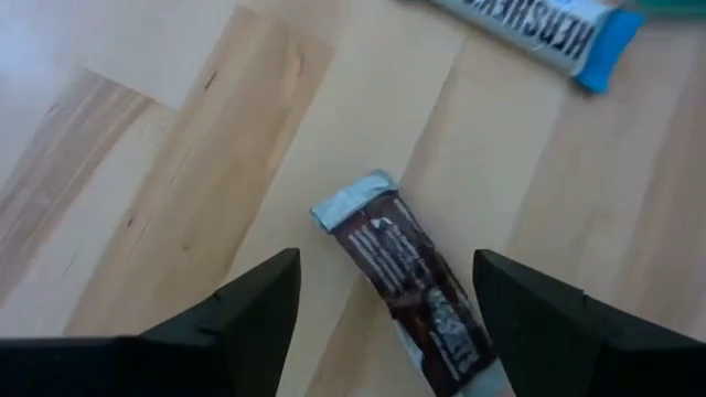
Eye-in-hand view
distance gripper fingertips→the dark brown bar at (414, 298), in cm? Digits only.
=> 1.8
